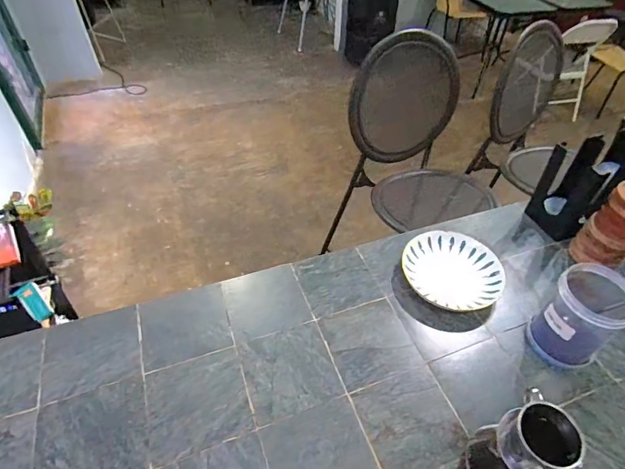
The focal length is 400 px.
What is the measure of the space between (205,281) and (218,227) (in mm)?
534

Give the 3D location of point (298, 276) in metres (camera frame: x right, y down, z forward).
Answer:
(-0.028, 0.088, 0.839)

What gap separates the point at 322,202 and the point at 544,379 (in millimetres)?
1974

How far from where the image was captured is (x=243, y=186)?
2628 millimetres

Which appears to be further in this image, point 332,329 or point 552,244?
point 552,244

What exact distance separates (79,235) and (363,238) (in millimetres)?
1645

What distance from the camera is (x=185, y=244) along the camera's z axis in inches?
92.14

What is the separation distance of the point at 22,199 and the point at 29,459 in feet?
6.614

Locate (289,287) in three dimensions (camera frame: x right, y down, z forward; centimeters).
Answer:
(-4.6, 10.8, 81.8)

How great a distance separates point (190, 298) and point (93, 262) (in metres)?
1.729

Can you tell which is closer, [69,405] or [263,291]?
[69,405]

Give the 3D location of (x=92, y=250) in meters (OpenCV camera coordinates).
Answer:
(-1.223, 0.088, 2.322)

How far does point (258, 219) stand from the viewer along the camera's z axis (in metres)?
2.469

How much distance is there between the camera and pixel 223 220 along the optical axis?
8.018 ft

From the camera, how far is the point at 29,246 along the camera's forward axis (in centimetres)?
142.8

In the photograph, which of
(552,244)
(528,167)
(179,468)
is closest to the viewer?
(179,468)

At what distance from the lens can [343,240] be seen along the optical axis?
2.365 meters

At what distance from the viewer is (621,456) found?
0.600 metres

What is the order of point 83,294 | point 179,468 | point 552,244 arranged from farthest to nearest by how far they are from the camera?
point 83,294
point 552,244
point 179,468

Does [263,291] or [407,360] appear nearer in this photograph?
[407,360]

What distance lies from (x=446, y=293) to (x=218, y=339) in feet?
1.461

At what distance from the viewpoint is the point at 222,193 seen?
2615mm

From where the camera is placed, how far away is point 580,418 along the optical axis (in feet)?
2.103
